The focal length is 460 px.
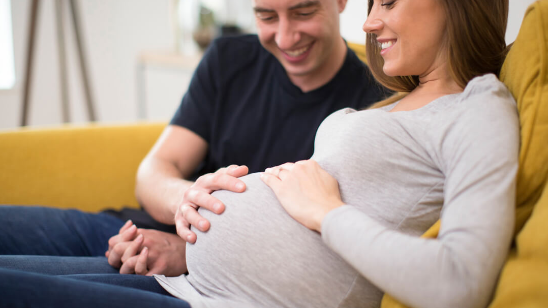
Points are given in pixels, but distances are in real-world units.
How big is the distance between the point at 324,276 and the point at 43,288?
1.41 feet

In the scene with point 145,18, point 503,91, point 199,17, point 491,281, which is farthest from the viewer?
point 145,18

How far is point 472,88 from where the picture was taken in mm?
771

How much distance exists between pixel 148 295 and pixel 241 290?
0.50 feet

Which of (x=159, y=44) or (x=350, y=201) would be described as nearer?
(x=350, y=201)

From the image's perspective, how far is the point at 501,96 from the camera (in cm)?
75

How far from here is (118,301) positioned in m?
0.70

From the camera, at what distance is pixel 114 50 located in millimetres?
3381

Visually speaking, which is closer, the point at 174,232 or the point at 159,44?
the point at 174,232

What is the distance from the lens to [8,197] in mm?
1320

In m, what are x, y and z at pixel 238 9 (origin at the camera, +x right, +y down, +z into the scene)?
(-0.20, -0.83, 2.65)

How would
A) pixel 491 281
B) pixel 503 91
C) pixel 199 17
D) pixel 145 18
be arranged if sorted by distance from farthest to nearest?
pixel 145 18, pixel 199 17, pixel 503 91, pixel 491 281

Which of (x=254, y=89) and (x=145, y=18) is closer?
(x=254, y=89)

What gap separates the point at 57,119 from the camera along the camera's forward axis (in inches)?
132

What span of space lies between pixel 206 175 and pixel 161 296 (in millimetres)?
269

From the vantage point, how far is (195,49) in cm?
278

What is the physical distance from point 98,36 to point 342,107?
2669 millimetres

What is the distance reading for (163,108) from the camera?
2776mm

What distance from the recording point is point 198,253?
0.84m

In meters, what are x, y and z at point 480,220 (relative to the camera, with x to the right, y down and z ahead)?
(0.27, 0.09, 0.62)

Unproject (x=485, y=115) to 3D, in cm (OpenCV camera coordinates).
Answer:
(32, -6, 70)

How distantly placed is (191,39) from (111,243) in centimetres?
201

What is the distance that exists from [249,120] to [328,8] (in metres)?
0.37
